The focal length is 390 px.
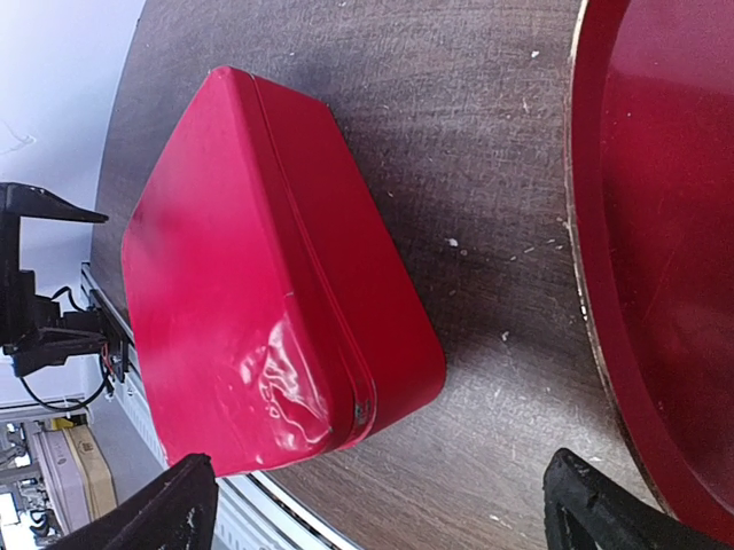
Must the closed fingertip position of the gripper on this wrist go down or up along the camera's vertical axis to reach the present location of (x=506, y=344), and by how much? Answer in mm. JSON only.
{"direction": "up", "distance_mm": 26}

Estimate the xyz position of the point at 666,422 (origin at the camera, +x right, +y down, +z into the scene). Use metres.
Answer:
(0.105, 0.053, 0.104)

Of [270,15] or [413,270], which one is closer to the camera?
[413,270]

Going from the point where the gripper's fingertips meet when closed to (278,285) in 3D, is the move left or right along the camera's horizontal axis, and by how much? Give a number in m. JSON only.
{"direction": "left", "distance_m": 0.032}

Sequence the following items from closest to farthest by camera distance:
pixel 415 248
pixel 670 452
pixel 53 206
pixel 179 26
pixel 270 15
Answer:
pixel 670 452 < pixel 415 248 < pixel 53 206 < pixel 270 15 < pixel 179 26

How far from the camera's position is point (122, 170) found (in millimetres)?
440

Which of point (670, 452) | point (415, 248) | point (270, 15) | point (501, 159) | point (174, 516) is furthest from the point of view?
point (270, 15)

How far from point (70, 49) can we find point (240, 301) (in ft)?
2.169

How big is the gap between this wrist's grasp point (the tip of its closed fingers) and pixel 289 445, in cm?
4.2

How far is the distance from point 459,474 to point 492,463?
1.8cm

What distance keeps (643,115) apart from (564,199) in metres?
0.046

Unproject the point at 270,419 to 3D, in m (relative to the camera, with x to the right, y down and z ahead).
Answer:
(-0.036, 0.052, 0.127)

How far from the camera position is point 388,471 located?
7.20 inches

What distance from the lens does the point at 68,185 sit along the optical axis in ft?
1.656

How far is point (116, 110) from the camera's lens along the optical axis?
0.490 metres

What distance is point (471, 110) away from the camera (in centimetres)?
15.5

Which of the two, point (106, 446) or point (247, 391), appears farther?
point (106, 446)

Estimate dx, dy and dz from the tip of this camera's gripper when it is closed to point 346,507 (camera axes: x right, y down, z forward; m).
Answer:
(-0.017, 0.083, 0.108)

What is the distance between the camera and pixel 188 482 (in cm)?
7.9

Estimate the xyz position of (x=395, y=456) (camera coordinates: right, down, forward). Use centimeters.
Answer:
(1.1, 9.2, 18.1)

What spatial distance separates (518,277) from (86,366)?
765mm

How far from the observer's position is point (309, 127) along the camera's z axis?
0.566 ft

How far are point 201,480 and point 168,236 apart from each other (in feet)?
0.461

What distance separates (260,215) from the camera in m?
0.131

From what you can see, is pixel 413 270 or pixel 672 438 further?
pixel 413 270

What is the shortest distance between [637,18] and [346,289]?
0.157 metres

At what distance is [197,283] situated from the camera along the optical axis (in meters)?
0.162
